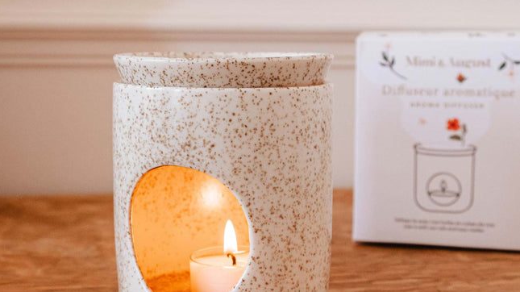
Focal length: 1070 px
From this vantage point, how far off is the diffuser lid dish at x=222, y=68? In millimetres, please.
456
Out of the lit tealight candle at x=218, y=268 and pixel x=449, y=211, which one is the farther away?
pixel x=449, y=211
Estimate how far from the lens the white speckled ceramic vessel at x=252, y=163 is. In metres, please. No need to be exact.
0.46
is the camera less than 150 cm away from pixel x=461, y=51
yes
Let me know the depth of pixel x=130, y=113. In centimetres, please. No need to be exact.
47
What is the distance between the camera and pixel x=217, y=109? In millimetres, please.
457
